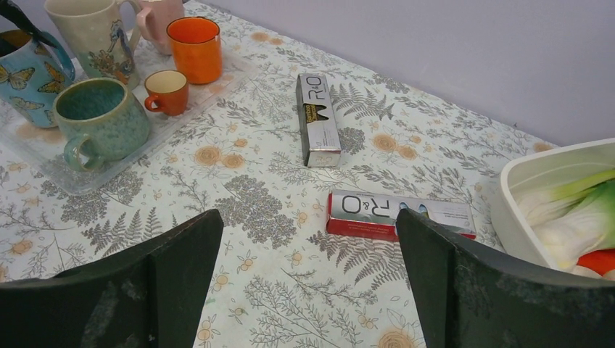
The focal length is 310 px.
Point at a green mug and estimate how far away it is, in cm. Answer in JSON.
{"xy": [98, 119], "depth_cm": 39.5}
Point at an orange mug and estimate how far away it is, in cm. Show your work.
Pixel: (194, 47)
Endpoints: (172, 52), (220, 49)
Apparent span = √((220 − 172)² + (52 − 49)²) = 48 px
Physical span ≈ 8.2 cm
Distance = focal length × physical span ÷ apparent span = 310 × 8.2 ÷ 48 = 53.0 cm
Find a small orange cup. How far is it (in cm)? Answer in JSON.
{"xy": [167, 90], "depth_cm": 48.3}
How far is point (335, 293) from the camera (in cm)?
37.4
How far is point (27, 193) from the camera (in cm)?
42.1
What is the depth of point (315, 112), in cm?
50.0
